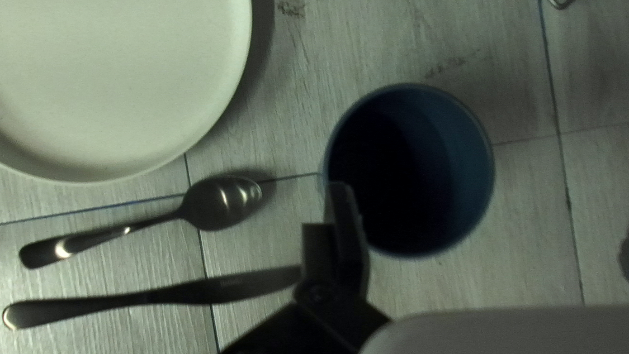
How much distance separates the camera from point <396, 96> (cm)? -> 26.8 cm
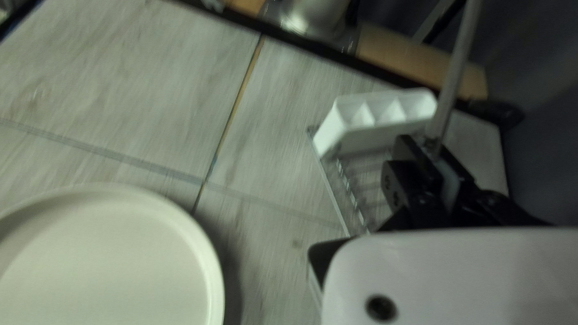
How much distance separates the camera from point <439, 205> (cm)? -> 11.7 cm
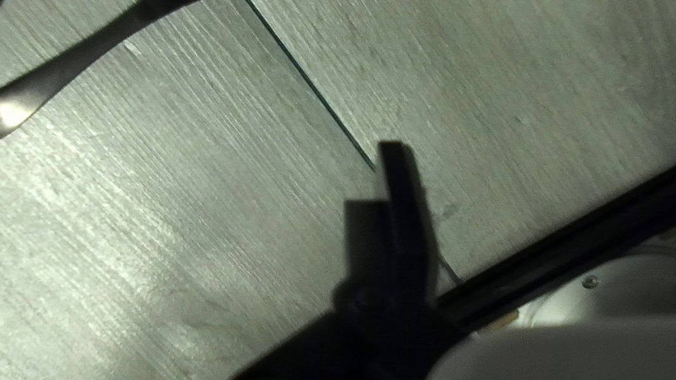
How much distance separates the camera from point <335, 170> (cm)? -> 37.3 cm
